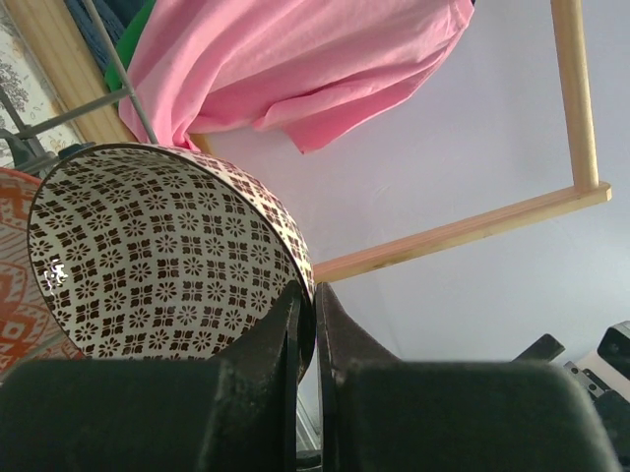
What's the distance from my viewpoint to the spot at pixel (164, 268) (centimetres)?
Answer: Approximately 18.1 cm
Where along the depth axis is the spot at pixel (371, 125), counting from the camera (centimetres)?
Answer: Approximately 61.9 cm
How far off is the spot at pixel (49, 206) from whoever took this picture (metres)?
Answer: Approximately 0.151 m
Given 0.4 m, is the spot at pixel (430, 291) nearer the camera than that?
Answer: No
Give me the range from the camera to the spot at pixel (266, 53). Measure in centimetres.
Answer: Approximately 49.2 cm
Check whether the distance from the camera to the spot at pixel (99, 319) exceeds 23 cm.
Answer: No
